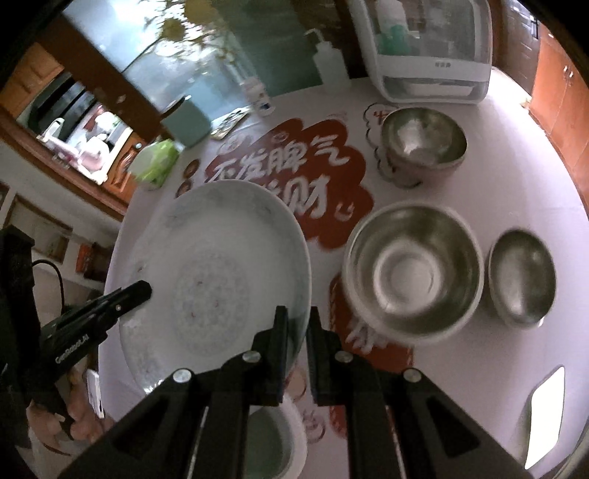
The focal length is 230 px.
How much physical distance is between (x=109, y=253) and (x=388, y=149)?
5.469 ft

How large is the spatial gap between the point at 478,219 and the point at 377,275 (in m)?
0.168

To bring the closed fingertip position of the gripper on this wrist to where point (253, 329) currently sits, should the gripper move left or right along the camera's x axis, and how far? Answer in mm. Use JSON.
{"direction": "left", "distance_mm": 29}

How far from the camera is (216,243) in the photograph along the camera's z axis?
0.173 m

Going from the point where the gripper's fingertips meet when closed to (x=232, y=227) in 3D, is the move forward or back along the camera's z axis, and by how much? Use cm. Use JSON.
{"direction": "forward", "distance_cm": 4.0}

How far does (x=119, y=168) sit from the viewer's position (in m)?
1.082

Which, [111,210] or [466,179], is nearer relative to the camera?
[466,179]

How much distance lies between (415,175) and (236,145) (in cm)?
38.0

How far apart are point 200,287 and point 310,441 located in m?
0.226

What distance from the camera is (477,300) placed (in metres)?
0.159

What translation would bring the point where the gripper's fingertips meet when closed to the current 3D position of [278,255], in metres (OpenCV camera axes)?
(-0.012, -0.035, 0.019)

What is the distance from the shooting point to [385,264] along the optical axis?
0.835 ft

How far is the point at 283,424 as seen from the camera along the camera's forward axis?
0.682 feet

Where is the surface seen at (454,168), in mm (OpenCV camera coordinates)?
(190, -101, 205)

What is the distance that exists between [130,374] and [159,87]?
772 millimetres

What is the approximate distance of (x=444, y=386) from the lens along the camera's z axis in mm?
179

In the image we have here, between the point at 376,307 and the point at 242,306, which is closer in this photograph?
the point at 242,306

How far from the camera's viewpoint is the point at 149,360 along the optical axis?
0.473 feet

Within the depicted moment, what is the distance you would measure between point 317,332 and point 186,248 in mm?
140

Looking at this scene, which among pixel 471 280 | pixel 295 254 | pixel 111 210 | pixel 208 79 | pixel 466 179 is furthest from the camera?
pixel 111 210

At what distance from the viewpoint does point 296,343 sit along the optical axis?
0.112 metres

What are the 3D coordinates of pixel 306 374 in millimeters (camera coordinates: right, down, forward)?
(13, 144, 241)

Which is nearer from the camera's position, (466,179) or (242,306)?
(242,306)

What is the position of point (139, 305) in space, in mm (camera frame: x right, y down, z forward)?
(-141, 46, 164)

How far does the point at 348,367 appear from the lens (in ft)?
0.236

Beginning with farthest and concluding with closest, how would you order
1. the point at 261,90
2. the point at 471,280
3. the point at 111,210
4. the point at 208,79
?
the point at 111,210 → the point at 208,79 → the point at 261,90 → the point at 471,280

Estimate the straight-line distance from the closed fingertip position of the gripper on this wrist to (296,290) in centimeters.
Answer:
1.5
